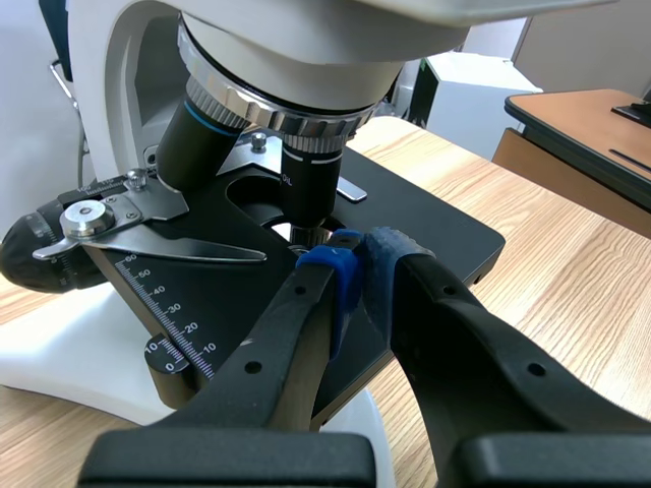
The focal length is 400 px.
**the stage at (407, 219) further from lens than the spot at pixel (451, 62)
True or false?**
false

**distance from the stage at (407, 219) to the spot at pixel (276, 225)? (Unit: centimeters)**
~6.1 cm

**How far away does the spot at pixel (62, 21) sit from the point where this was shot? (Unit: centimeters)**
~93.8 cm

**Estimate, in the real 3D scene, the distance from the spot at pixel (523, 371) to the spot at pixel (62, 21). (Unit: centimeters)**
~123.3 cm

**Please tell me the depth of the spot at pixel (523, 371) as seen from the camera. (Unit: centimeters)**
~6.7 cm

